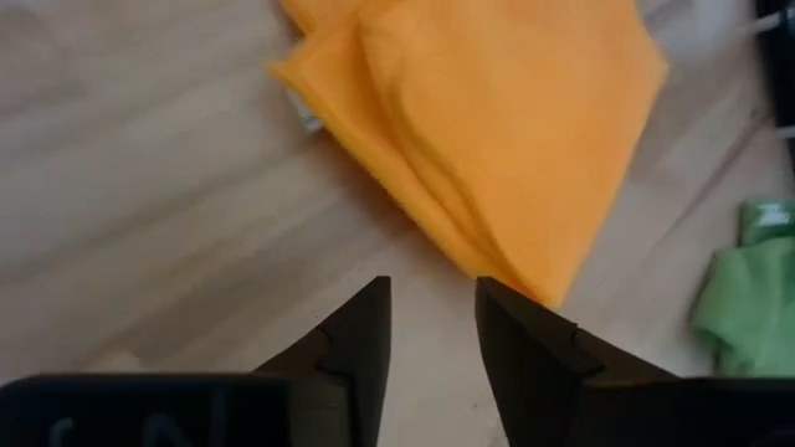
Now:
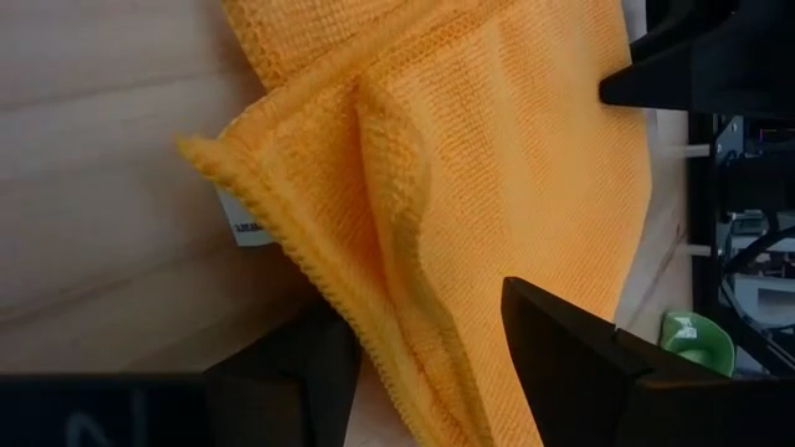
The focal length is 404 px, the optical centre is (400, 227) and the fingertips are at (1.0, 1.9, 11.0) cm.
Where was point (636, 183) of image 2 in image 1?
[639, 63]
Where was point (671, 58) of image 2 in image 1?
out of view
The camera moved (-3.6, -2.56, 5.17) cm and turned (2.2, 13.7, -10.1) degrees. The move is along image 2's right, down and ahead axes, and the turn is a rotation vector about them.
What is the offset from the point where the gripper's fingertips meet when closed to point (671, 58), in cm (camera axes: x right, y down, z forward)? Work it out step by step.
In image 1: out of view, so can't triangulate
Depth ≈ 17.2 cm
Right of the camera ≈ 11.7 cm
Down from the camera ≈ -7.3 cm
From the fingertips = (right, down, depth) − fingertips = (11.7, -7.3, 17.2) − (1.0, 1.9, 11.0) = (10.7, -9.2, 6.2) cm
Would closing now pinch that exact spot? no
